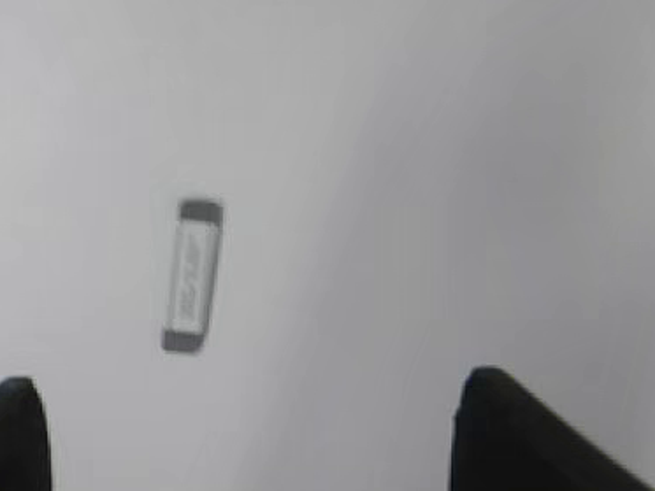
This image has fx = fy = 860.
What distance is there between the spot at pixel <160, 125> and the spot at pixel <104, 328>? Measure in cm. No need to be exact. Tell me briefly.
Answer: Somewhere around 8 centimeters.
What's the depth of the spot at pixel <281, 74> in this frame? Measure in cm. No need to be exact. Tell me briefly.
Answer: Estimated at 34 centimeters.
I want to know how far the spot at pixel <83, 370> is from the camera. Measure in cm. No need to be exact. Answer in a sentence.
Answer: That's 34 centimeters.
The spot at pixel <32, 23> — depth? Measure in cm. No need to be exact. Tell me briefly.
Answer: About 32 centimeters.
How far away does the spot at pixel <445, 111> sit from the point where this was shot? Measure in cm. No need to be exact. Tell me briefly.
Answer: Somewhere near 34 centimeters.
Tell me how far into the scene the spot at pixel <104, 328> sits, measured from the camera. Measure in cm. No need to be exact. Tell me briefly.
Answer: About 34 centimeters from the camera.
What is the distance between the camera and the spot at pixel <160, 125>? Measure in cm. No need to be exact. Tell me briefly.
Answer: Estimated at 33 centimeters.
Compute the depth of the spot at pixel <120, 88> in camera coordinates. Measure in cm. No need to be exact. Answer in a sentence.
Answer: The camera is 33 centimeters from the spot at pixel <120, 88>.
